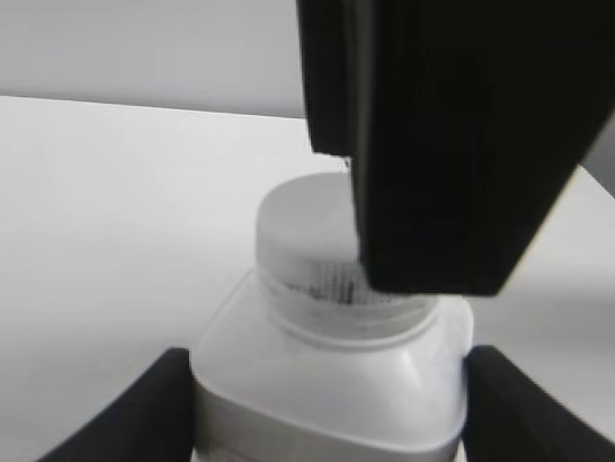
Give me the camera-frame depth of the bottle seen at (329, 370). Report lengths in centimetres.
10.4 centimetres

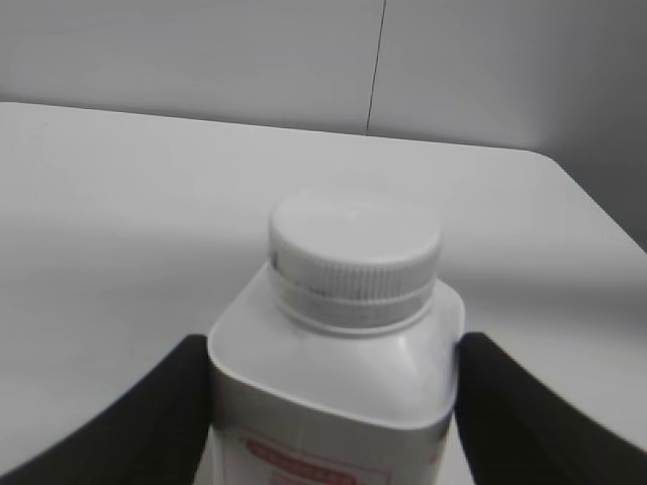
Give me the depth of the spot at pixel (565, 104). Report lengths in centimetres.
51.0 centimetres

